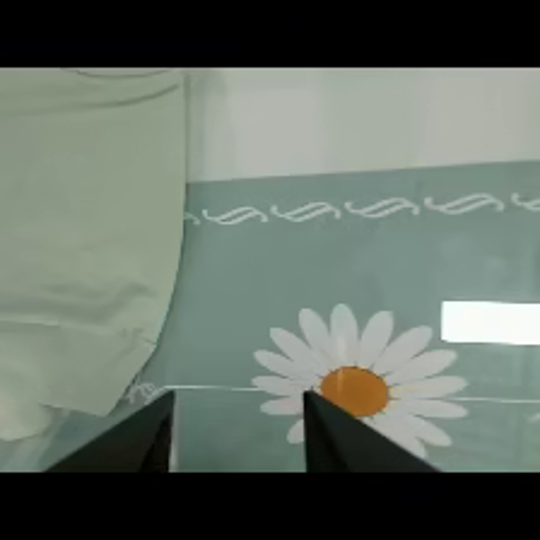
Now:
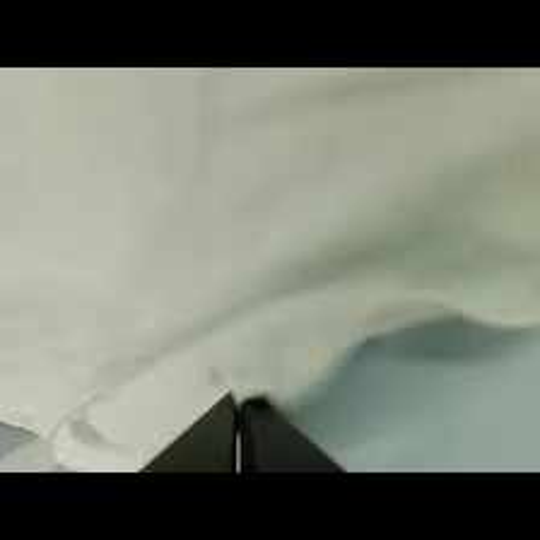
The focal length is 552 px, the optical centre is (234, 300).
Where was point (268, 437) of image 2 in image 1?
on the gripper
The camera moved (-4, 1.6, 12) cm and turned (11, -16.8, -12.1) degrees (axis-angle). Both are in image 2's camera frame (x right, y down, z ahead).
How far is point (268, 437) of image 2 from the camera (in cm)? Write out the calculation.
Match in image 1: it moves with the camera, so can't triangulate
Estimated depth: about 15.3 cm
